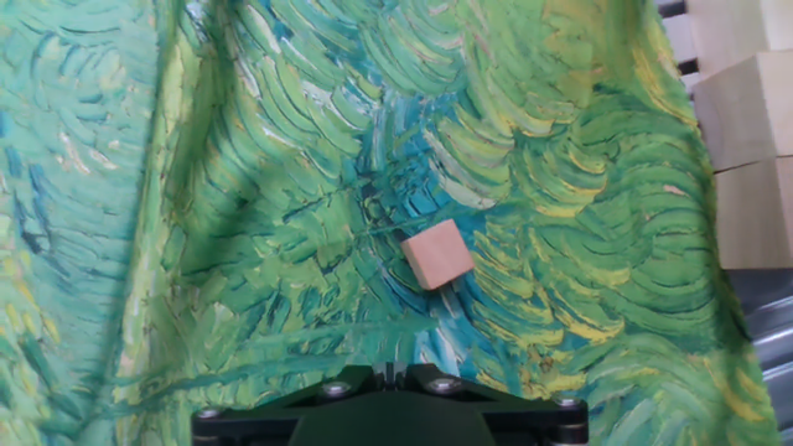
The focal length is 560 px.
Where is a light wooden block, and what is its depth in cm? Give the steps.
Pixel: (752, 186)
Edge pixels: (754, 164), (754, 268)
Size in pixels = 268 − 164 = 104 px
Physical size ≈ 6.1 cm
Depth = focal length × physical size / size in pixels = 560 × 6.1 / 104 = 32.8 cm
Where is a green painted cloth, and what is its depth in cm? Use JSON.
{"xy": [245, 136], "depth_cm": 33.2}
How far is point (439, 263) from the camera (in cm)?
31.1
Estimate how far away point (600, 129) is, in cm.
35.8
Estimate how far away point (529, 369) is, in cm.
34.0
